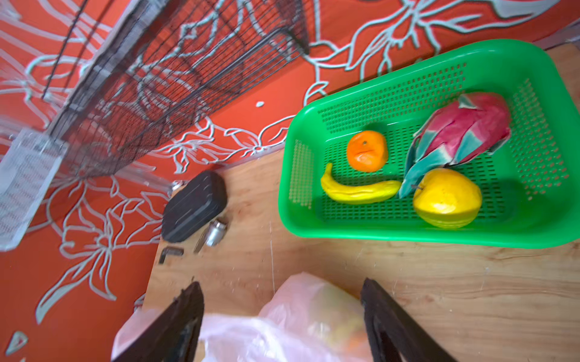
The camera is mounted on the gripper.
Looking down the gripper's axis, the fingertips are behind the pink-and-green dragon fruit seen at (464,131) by 8.3 inches.
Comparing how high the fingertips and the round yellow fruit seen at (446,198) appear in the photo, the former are lower.
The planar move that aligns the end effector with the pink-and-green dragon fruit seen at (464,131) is 9.5 inches to the right and 0.7 inches up.
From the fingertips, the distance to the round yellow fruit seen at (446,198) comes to 10.8 inches.
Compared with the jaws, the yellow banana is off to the right.
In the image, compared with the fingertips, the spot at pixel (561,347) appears lower.
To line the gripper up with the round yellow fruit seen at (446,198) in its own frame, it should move 8.3 inches to the right and 2.1 inches down.
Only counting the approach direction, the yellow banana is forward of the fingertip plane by 10.5 inches.
